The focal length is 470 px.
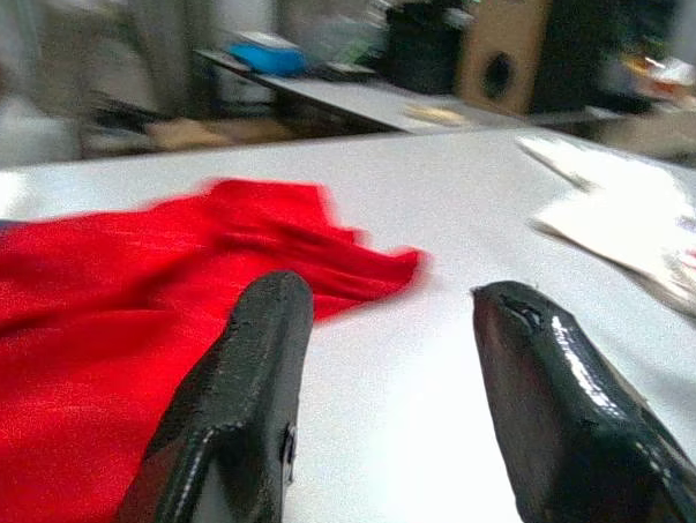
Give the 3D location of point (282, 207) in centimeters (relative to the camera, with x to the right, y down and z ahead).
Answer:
(-6.2, -5.1, 45.0)

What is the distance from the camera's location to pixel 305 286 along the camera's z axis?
0.092 metres

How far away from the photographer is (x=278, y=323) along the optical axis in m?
0.074

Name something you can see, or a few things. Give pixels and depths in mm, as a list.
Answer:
- red garment (119,299): 222 mm

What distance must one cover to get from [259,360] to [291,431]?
0.018 metres

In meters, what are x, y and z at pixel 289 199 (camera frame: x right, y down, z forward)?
(-0.058, -0.061, 0.469)

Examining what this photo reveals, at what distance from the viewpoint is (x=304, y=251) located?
1.135 ft

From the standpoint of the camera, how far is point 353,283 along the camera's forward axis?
1.128ft

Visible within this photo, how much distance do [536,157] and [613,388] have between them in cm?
78.3

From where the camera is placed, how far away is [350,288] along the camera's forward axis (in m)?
0.340

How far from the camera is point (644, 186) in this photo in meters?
0.571

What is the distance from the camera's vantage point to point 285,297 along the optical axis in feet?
0.268

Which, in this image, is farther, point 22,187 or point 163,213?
point 22,187

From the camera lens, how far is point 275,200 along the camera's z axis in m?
0.459

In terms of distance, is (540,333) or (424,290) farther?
(424,290)

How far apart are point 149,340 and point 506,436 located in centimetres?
16.7

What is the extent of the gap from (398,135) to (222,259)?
57.7 centimetres

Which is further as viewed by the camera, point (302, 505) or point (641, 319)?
point (641, 319)
